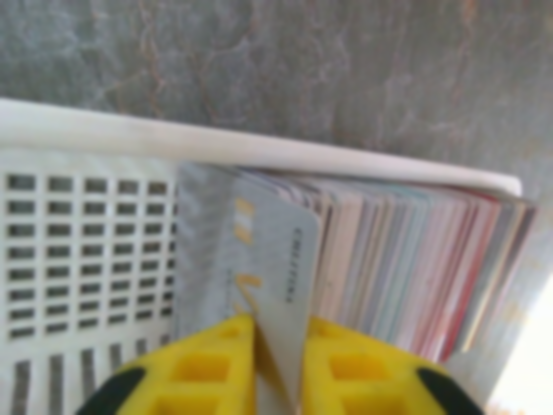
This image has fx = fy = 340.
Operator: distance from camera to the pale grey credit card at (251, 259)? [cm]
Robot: 8.6
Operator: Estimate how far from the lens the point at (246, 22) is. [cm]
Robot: 11.7
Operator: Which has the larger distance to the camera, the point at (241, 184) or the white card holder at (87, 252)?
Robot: white card holder at (87, 252)
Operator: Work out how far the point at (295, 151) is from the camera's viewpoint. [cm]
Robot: 9.5
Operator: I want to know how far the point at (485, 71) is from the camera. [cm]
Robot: 19.9
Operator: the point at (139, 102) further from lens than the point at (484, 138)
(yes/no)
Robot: no
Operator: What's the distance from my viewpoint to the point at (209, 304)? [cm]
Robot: 10.7
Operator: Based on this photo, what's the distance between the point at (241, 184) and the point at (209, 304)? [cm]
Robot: 4.4
